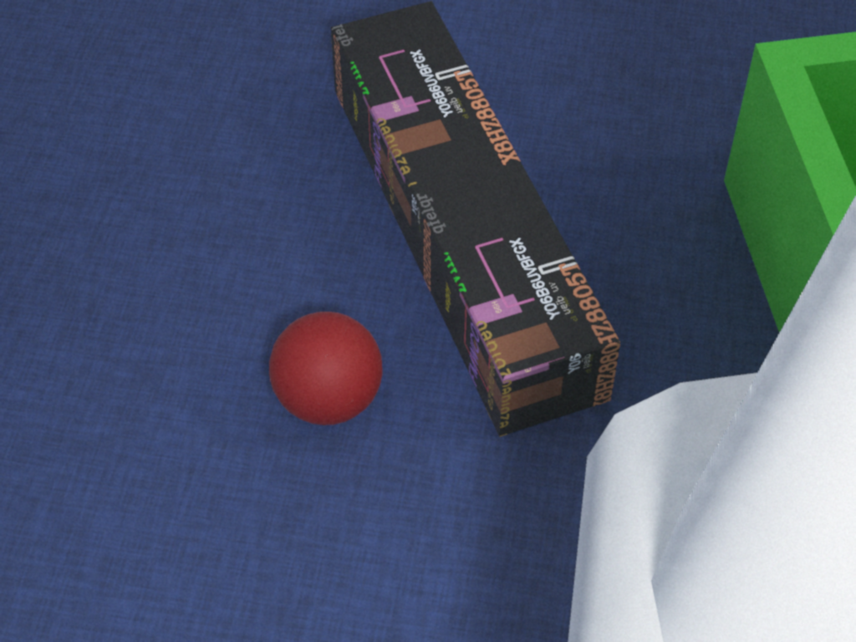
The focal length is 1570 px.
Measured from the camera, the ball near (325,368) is 21.0 inches away.
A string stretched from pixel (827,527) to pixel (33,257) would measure 17.0 inches.
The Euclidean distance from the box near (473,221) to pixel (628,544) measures 10.2 inches.
